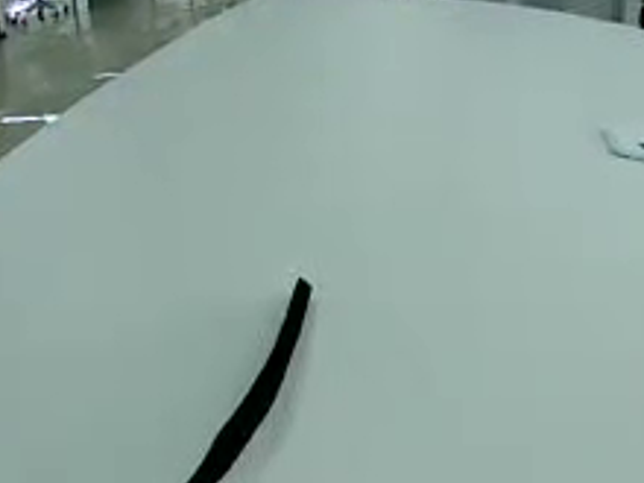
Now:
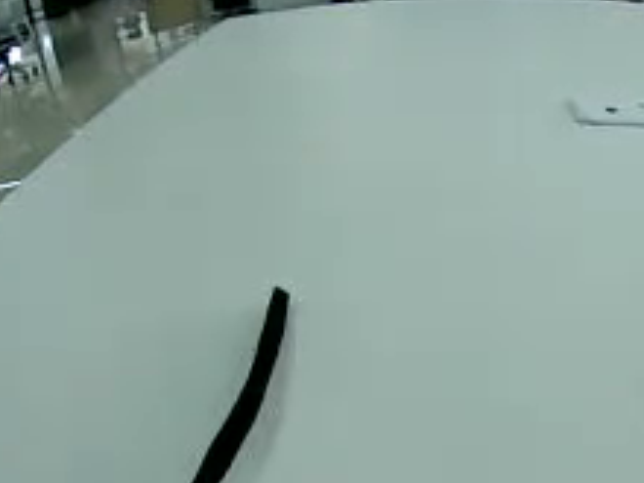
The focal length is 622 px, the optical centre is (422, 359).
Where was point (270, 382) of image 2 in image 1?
[287, 374]
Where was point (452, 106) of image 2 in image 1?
[489, 118]
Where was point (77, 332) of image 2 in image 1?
[90, 292]
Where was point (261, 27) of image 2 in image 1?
[304, 4]
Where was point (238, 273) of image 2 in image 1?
[261, 257]
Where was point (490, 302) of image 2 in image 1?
[510, 326]
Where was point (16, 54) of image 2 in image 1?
out of view
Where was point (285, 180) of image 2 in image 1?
[316, 167]
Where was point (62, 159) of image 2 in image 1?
[90, 109]
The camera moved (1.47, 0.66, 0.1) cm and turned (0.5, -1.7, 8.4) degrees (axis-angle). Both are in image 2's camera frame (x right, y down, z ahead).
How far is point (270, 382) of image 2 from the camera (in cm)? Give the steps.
Match in image 1: (287, 374)
Lens distortion: small
With the camera's turn undone = (287, 374) rotated by (-0.5, 1.7, -8.4) degrees = (310, 397)
Parallax in x = 310 - 270 = 40 px
Pixels from centre = 310 - 422 = -112 px
Depth = (focal length × move right - pixels from centre × move ahead) / parallax = (622 × 1.47 - (-112) × 0.1) / 40 = (914.34 - (-11.2)) / 40 = 925.54 / 40 = 23.1 cm
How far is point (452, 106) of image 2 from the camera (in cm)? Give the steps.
Match in image 1: (489, 118)
Lens distortion: too large to triangulate
Depth ≈ 45.9 cm
